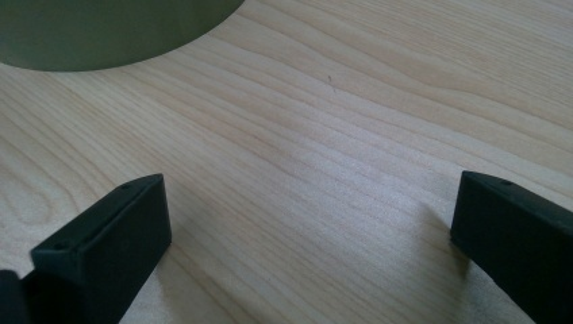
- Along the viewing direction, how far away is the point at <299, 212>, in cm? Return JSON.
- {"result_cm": 10.2}
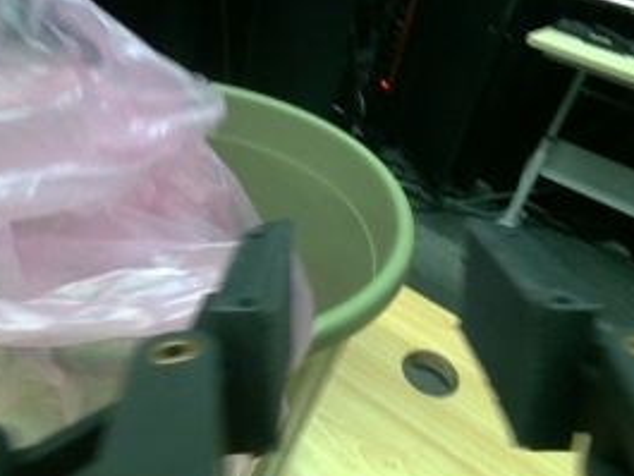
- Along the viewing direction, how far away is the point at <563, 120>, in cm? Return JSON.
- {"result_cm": 171.8}
